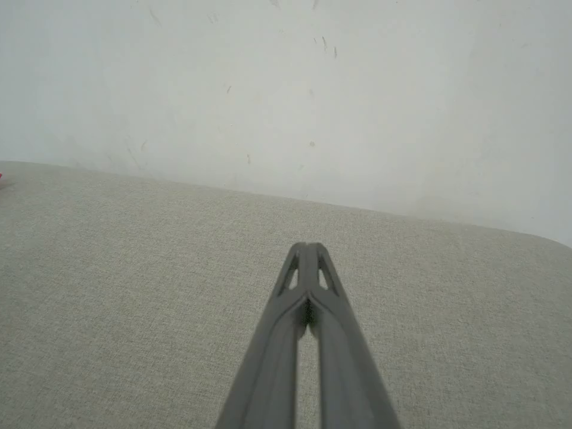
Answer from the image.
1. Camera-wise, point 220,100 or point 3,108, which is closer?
point 220,100
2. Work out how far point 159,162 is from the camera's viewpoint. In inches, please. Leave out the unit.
26.4
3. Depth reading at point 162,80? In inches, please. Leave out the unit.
22.4
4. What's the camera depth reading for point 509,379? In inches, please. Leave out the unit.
8.3
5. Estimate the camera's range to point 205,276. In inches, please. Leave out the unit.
11.9
